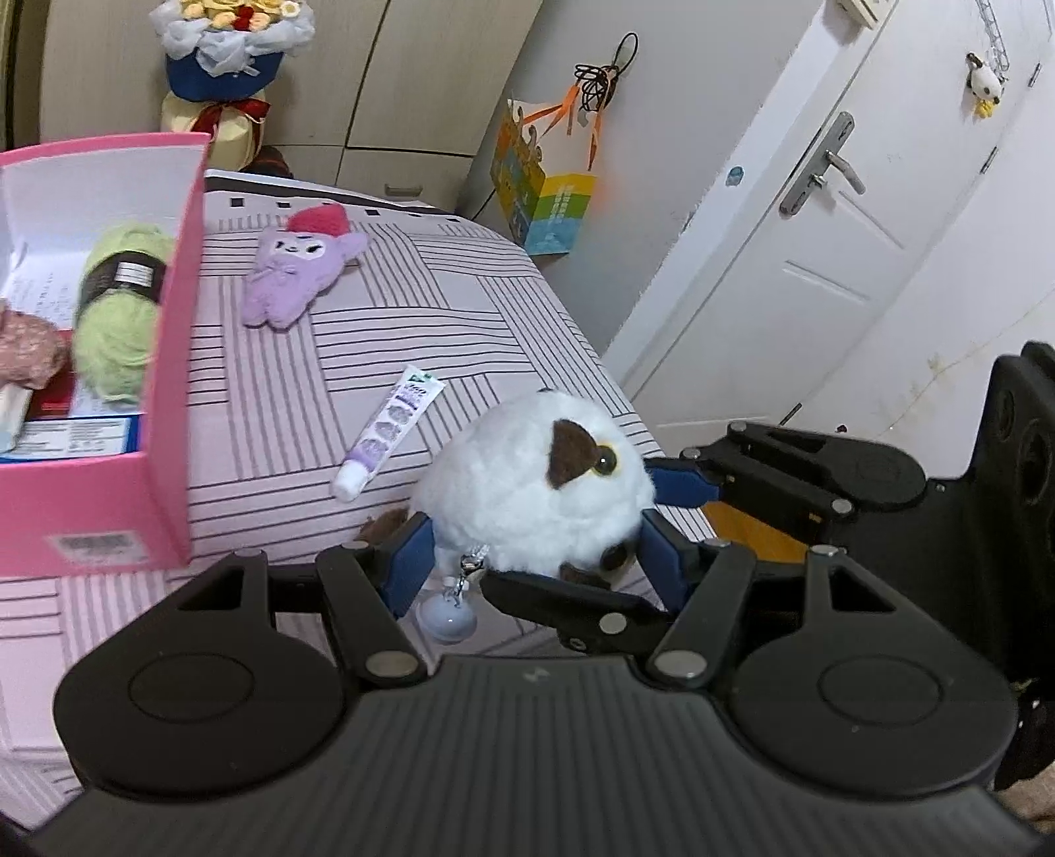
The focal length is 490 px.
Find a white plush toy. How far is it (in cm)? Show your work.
Location: (544, 480)
Edges: (490, 410), (566, 571)
Size in pixels = √((566 − 490)² + (571 − 410)²) = 178 px
Real size ≈ 5.5 cm
Depth = focal length × real size / size in pixels = 490 × 5.5 / 178 = 15.1 cm
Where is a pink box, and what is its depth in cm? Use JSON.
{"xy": [148, 510], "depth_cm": 14.8}
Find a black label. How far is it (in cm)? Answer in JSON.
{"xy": [137, 272], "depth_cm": 21.1}
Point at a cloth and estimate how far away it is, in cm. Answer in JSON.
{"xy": [441, 296], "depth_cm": 43.6}
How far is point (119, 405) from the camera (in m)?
0.215
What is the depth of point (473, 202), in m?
1.248
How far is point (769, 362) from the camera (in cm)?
113.5
